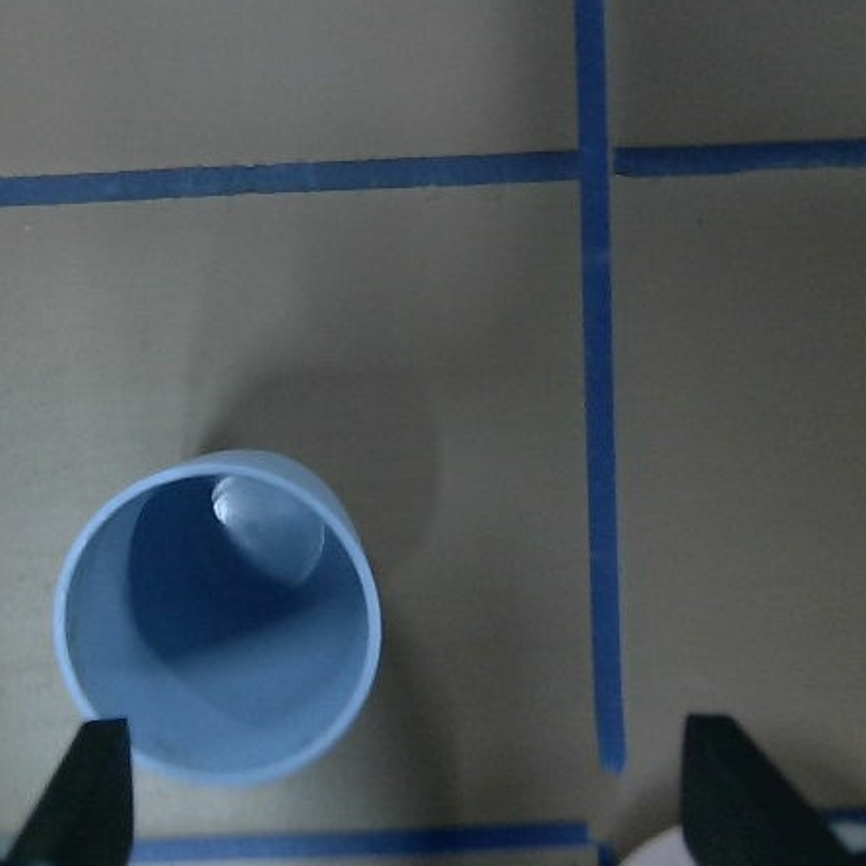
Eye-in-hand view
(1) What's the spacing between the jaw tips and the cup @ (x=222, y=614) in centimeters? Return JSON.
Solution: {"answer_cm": 16}
